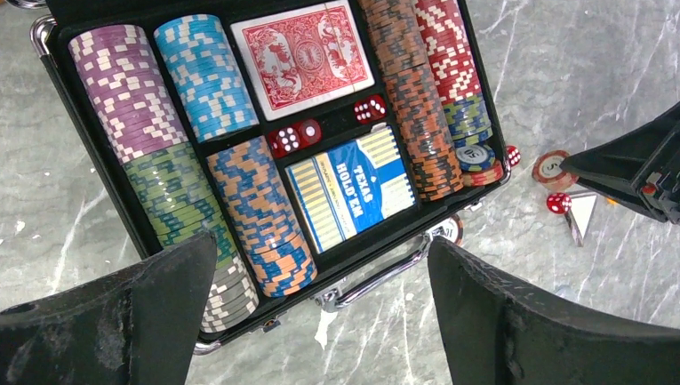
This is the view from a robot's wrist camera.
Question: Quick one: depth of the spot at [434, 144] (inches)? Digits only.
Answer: 11.5

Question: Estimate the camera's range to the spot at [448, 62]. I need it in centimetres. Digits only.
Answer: 30.0

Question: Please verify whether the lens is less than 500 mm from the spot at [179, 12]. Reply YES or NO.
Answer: YES

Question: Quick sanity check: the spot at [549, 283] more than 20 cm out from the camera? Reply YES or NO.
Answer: YES

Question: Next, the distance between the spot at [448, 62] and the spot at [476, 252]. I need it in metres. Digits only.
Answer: 0.185

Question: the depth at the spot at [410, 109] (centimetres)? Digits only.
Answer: 28.8

